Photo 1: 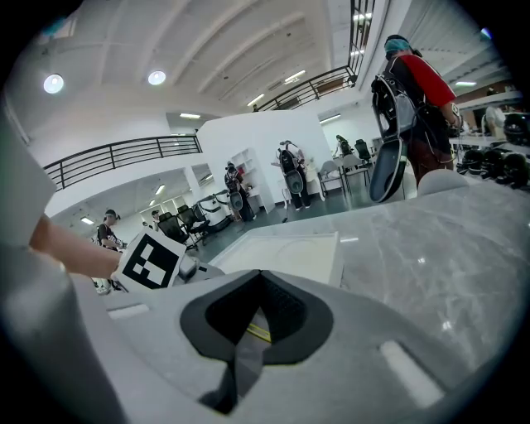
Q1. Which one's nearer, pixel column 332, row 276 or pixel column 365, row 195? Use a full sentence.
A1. The nearer to the camera, of pixel column 332, row 276 and pixel column 365, row 195, is pixel column 332, row 276.

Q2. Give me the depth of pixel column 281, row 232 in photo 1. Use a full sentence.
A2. The photo places pixel column 281, row 232 in photo 1 at a depth of 50 centimetres.

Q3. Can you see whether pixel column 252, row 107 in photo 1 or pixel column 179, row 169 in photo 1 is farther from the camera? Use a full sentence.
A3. Of pixel column 252, row 107 in photo 1 and pixel column 179, row 169 in photo 1, the one sitting further away is pixel column 252, row 107 in photo 1.

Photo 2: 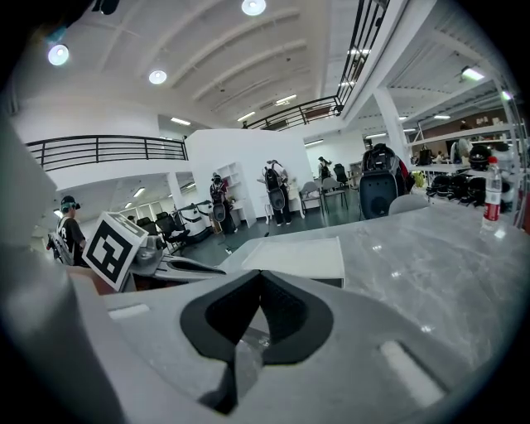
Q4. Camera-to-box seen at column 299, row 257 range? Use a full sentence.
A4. From the lens, the box seen at column 299, row 257 is about 29 centimetres away.

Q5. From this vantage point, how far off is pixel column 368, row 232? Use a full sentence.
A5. Along the camera's viewing axis, pixel column 368, row 232 is 40 centimetres out.

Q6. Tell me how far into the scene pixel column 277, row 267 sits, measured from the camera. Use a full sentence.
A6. The range from the camera to pixel column 277, row 267 is 28 centimetres.

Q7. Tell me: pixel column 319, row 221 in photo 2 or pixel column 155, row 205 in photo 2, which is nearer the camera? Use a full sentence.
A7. Looking at pixel column 319, row 221 in photo 2 and pixel column 155, row 205 in photo 2, the camera sits closer to pixel column 319, row 221 in photo 2.

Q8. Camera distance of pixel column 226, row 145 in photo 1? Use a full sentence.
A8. The depth at pixel column 226, row 145 in photo 1 is 364 centimetres.

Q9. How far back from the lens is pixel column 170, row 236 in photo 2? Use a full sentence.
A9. The distance from the camera to pixel column 170, row 236 in photo 2 is 258 centimetres.

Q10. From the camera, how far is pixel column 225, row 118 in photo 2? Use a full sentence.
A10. The camera is separated from pixel column 225, row 118 in photo 2 by 673 centimetres.

